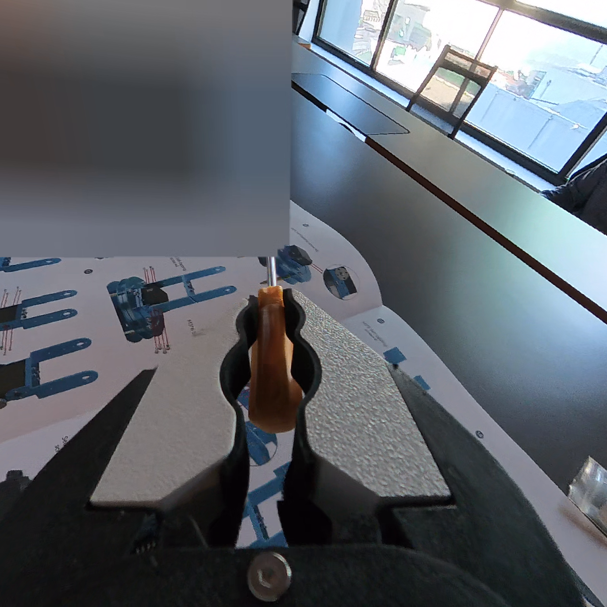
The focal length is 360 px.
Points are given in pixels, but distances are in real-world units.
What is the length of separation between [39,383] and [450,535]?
0.194 m

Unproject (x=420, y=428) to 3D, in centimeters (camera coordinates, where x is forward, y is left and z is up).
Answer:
(7.8, -2.5, -2.8)

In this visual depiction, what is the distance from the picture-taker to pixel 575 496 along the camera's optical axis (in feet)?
0.677

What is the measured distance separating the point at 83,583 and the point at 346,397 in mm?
60

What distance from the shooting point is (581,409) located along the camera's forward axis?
10.09 inches

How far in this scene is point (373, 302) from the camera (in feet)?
0.921

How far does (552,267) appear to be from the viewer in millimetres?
390

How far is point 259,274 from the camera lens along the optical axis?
25.4 centimetres

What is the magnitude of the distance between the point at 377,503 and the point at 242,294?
0.189 meters

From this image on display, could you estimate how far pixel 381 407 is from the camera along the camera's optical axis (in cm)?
8.3

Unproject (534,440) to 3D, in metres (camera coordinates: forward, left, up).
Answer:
(0.228, -0.142, -0.088)

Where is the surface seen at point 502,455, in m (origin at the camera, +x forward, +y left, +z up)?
(0.214, -0.116, -0.092)

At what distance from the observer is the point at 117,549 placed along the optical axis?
5.2cm

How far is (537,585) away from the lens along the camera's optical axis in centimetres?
5.2

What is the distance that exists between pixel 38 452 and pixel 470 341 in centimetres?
28.2

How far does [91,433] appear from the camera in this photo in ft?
0.233

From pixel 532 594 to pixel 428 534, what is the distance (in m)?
0.015
